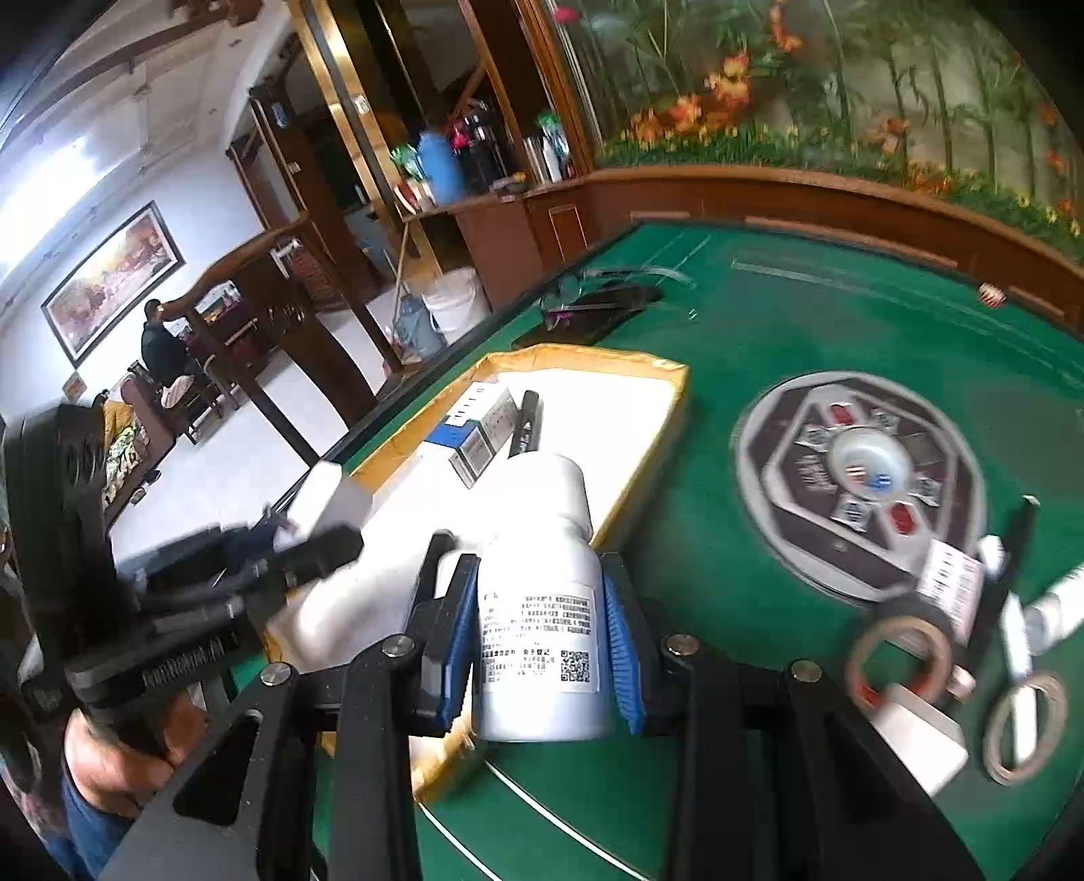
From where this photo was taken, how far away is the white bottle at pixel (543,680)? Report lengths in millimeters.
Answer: 81
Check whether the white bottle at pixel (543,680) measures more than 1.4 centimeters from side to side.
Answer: yes
